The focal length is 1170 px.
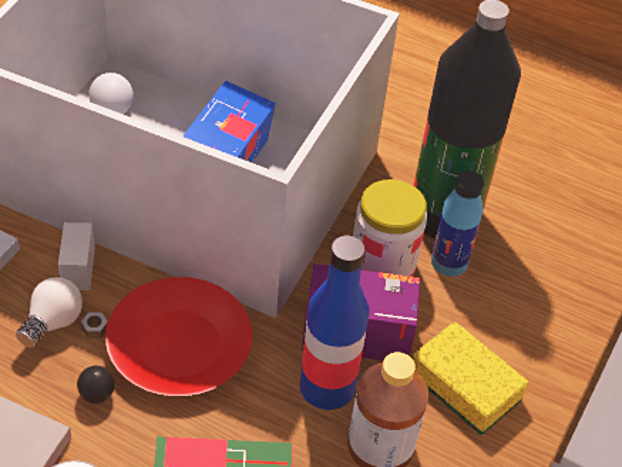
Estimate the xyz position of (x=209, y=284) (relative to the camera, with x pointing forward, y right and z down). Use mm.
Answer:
(1311, -114, 57)

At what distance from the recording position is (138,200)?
1269mm

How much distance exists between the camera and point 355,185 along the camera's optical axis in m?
1.452

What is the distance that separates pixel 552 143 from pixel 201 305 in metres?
0.528

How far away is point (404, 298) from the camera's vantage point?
1.254 metres

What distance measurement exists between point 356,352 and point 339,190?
0.266 m

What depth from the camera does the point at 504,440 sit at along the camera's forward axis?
1.231 m

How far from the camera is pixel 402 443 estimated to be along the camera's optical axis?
45.29 inches

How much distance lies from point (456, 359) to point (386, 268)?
0.137 meters

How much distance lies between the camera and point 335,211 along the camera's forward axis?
139.8 centimetres

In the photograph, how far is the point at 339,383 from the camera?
3.946ft

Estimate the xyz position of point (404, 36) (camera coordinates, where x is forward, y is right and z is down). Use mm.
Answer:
(1653, 131, -277)

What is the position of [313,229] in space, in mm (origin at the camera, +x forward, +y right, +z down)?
(1329, 3, -4)

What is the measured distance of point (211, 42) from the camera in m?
1.475

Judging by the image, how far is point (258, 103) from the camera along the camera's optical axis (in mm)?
1436
